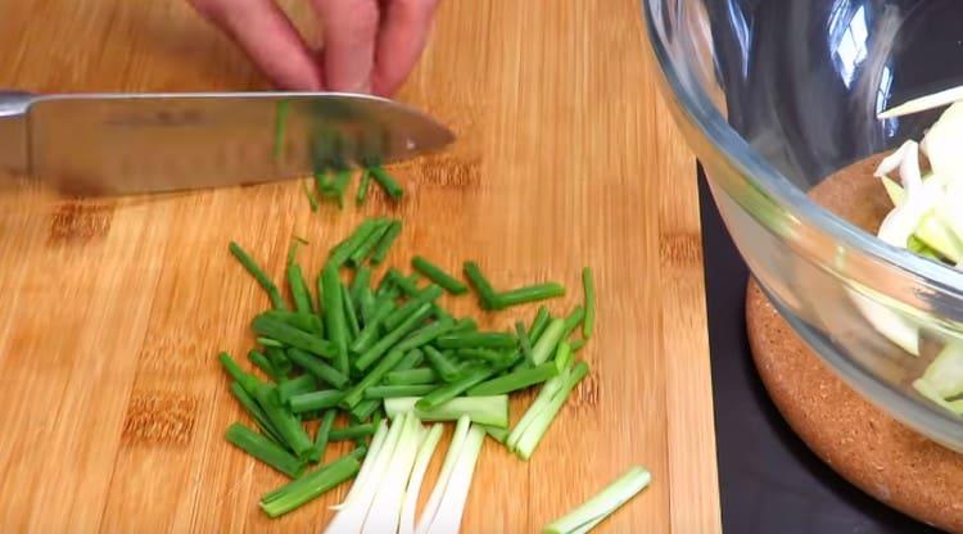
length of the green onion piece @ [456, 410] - 5 cm
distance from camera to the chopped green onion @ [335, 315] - 66 cm
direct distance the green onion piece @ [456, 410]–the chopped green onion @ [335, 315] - 6 cm
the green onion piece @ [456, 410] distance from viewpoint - 64 cm
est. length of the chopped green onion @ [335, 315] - 4 cm
